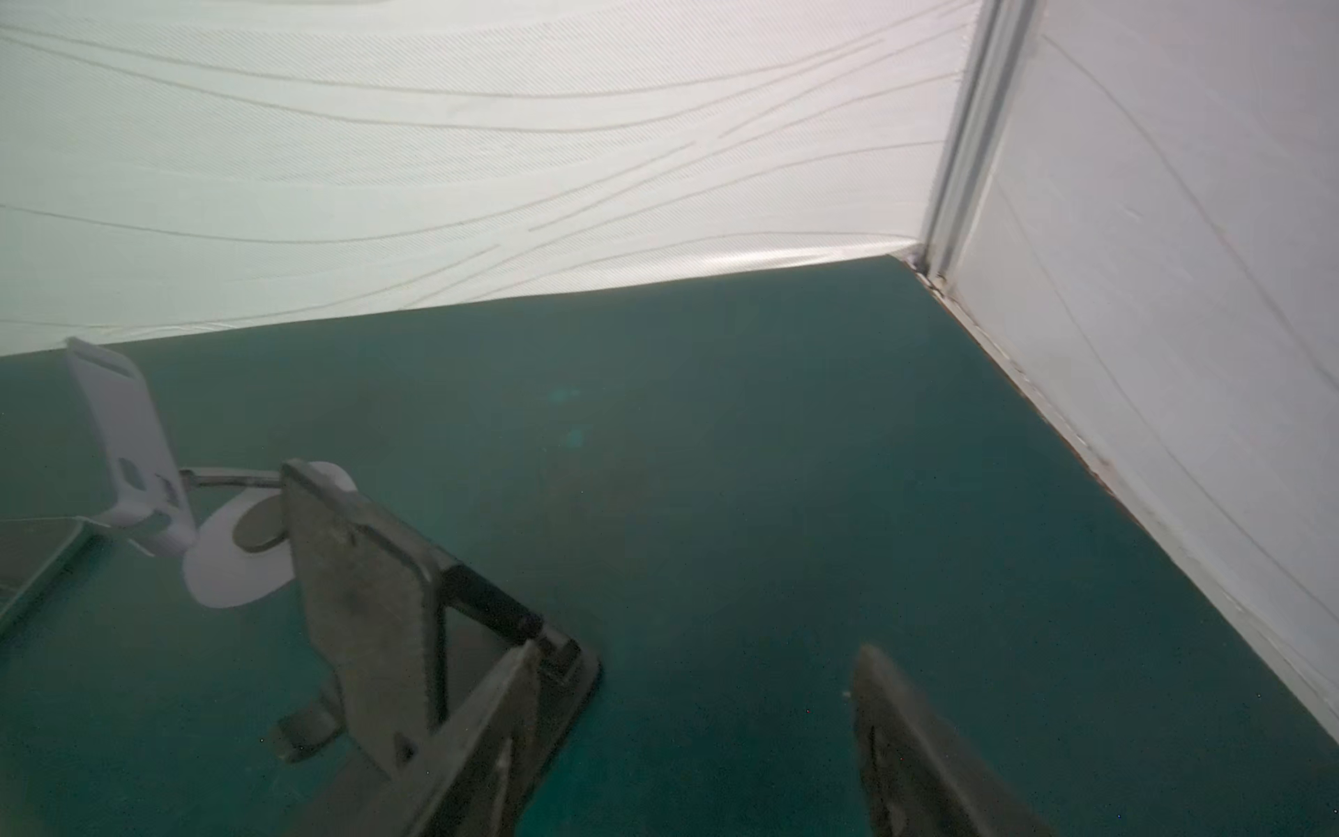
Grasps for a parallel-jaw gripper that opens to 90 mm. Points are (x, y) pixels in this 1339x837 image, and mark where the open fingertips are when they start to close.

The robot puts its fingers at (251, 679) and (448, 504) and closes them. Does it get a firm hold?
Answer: Yes

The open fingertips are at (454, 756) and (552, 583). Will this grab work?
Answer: No

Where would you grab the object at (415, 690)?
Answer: [[308, 667], [442, 521]]

